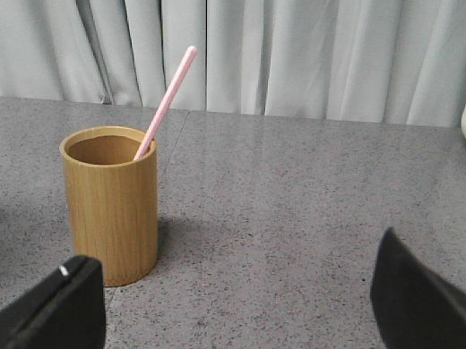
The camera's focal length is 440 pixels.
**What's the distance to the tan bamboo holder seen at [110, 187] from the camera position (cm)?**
36.7 centimeters

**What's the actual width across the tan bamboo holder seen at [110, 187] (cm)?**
7.8 centimeters

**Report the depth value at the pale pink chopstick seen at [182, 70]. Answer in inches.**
14.0 inches

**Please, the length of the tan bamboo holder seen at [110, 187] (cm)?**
15.0 centimeters

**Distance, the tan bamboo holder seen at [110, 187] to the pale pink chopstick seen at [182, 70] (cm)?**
11.3 centimeters

